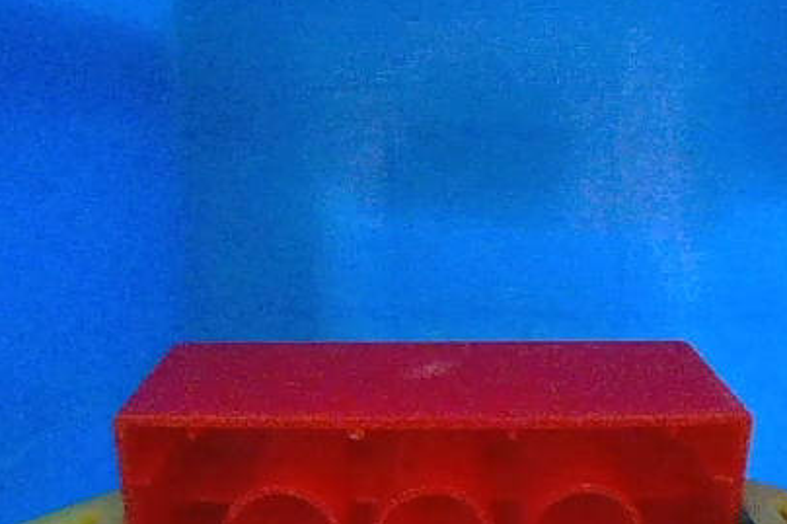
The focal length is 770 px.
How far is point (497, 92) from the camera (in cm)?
14.3
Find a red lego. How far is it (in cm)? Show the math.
Pixel: (349, 507)
Edges: (127, 508), (739, 505)
Apparent span = sqrt((739 - 127)^2 + (508 - 505)^2) = 612 px
Actual span ≈ 6.1 cm
Depth = focal length * actual span / apparent span = 770 * 6.1 / 612 = 7.7 cm
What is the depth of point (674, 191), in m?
0.143
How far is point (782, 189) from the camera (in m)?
0.141
